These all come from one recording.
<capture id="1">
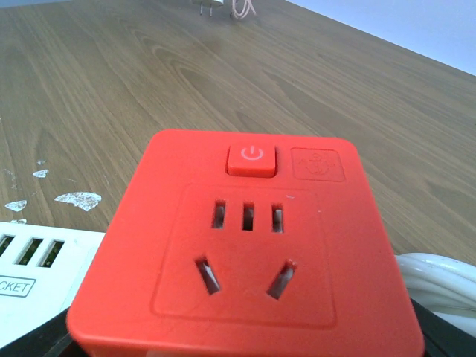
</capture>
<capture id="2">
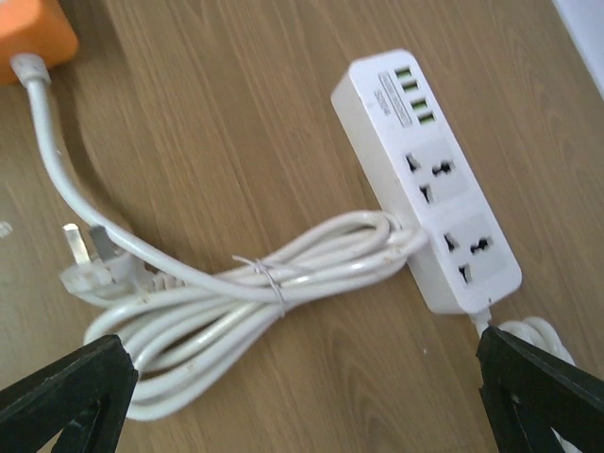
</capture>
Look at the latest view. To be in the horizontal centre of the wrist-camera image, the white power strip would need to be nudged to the left.
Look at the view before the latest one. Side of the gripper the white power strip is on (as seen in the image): left
